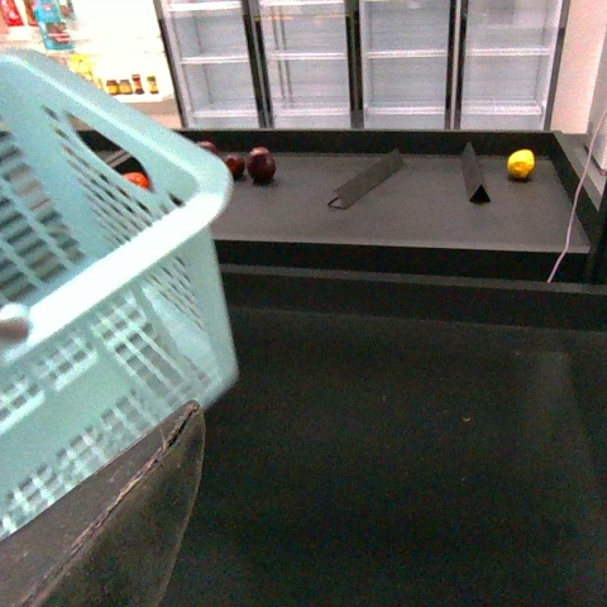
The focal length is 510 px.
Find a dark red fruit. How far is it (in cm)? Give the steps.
Pixel: (261, 165)
Edge pixels: (261, 147), (261, 182)
Span in pixels = 182 − 147 = 35 px
True span ≈ 9.2 cm
Depth = focal length × true span ÷ span in pixels = 510 × 9.2 ÷ 35 = 134.1 cm
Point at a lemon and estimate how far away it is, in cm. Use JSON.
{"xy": [522, 161], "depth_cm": 128.9}
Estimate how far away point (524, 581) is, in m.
0.464
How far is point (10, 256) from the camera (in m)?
0.442
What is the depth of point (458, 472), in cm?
57.2
